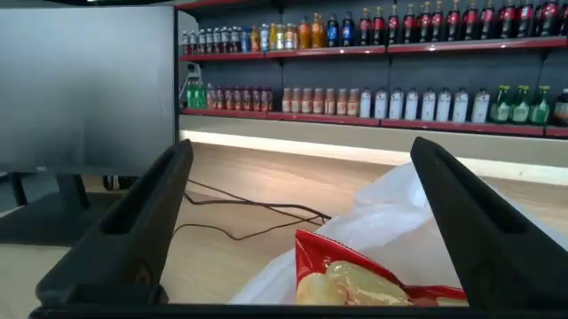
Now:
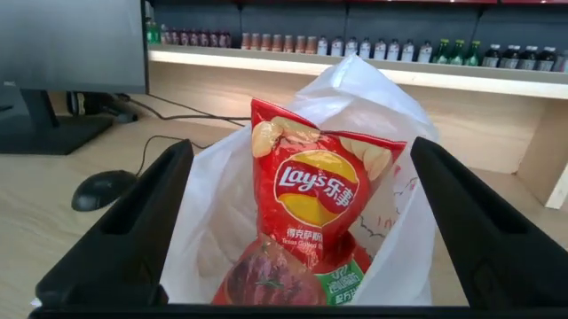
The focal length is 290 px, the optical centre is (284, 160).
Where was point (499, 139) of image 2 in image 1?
out of view
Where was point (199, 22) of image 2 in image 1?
[242, 79]
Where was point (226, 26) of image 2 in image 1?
[268, 82]
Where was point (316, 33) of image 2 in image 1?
[358, 85]
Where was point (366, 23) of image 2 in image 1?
[411, 73]
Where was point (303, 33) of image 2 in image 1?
[345, 85]
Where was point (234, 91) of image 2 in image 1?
[274, 168]
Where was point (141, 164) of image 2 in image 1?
hidden
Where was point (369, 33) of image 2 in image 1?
[415, 82]
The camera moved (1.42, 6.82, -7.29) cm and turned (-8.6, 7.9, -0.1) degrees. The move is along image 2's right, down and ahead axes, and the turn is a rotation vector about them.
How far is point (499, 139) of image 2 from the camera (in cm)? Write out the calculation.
Same point in image 1: out of view, so can't triangulate
Depth ≈ 38.8 cm
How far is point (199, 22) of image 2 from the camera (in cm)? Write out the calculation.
Same point in image 1: (242, 79)
Lens distortion: small
With the camera's turn undone = (242, 79) rotated by (8.6, -7.9, 0.1) degrees = (197, 26)
Shift in y = 26 - 22 = 4 px, too small to triangulate
Depth ≈ 182.7 cm
